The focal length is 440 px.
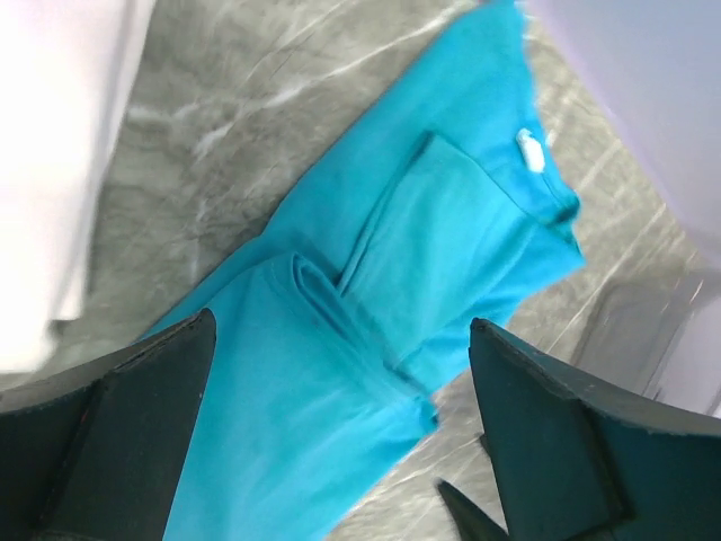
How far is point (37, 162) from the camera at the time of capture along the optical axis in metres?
0.151

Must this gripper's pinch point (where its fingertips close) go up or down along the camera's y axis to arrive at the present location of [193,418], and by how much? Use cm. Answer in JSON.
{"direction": "down", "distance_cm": 2.6}

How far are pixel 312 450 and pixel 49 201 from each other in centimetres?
21.9

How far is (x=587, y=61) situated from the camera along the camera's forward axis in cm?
29.3

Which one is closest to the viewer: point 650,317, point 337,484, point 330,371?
point 330,371

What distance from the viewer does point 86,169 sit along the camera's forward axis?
159 millimetres

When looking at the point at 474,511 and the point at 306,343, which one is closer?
the point at 306,343

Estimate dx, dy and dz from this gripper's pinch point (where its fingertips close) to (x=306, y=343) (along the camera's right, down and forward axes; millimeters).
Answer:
(-24, 23, 109)

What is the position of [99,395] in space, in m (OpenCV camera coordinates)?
(-0.050, 0.023, 0.084)

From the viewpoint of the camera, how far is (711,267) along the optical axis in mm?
606

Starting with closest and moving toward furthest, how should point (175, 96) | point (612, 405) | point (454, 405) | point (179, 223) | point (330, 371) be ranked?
point (612, 405)
point (175, 96)
point (179, 223)
point (330, 371)
point (454, 405)

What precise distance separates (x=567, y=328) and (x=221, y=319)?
379 mm

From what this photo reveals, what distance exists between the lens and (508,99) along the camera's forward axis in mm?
279

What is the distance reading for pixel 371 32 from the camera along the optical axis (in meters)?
0.214

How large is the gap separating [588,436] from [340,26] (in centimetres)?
20.1

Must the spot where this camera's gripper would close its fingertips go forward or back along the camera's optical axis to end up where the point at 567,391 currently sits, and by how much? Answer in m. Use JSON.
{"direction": "back", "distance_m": 0.065}

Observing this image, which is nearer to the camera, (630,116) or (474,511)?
(474,511)

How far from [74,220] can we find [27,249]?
19 millimetres

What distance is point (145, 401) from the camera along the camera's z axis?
0.101m

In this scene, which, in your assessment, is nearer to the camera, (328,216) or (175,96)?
(175,96)

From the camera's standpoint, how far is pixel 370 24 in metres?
0.212

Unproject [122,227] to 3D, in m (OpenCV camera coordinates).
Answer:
(-0.104, -0.020, 0.192)

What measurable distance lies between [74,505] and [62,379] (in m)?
0.025

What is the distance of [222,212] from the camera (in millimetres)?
213

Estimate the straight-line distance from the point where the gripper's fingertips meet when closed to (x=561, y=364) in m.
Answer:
0.071

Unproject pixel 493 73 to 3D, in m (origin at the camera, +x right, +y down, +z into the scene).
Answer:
(0.081, -0.120, 0.264)

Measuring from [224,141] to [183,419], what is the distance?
0.127 metres
